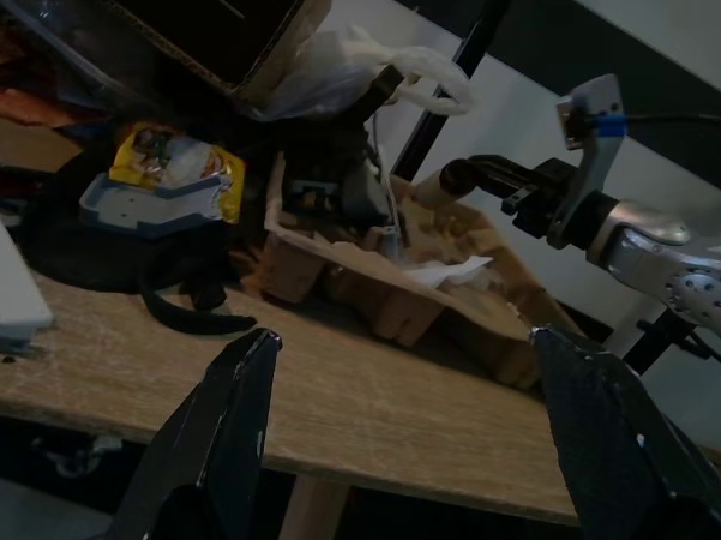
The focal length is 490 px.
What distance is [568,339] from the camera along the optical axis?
0.322ft

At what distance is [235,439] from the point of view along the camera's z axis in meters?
0.077

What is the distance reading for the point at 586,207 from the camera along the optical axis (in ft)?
1.298

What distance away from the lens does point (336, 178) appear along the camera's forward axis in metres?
0.446

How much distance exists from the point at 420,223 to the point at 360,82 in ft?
0.706

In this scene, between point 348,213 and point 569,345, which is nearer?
point 569,345

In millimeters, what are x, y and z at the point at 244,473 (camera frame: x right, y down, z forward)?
(-19, 34, 80)

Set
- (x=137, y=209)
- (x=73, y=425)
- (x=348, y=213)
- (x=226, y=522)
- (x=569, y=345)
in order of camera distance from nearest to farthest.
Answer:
1. (x=226, y=522)
2. (x=569, y=345)
3. (x=73, y=425)
4. (x=137, y=209)
5. (x=348, y=213)

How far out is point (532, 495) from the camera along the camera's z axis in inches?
11.80

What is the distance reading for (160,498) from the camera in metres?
0.061

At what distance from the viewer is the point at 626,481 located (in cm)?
7.2

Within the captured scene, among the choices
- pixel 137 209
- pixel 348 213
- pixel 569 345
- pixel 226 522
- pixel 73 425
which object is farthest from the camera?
pixel 348 213

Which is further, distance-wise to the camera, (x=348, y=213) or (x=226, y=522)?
(x=348, y=213)

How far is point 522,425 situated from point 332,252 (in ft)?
0.633

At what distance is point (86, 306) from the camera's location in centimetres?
24.0

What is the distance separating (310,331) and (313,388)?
0.052 meters

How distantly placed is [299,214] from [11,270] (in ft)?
0.734

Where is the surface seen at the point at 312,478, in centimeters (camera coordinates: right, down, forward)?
(-2.4, 10.4, 24.2)

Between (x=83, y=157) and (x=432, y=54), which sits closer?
(x=83, y=157)

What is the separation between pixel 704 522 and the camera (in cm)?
6.1

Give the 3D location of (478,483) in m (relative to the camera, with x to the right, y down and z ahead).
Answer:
(0.069, 0.124, 0.282)

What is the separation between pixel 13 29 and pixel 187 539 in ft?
1.270

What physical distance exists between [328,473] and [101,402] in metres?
0.111
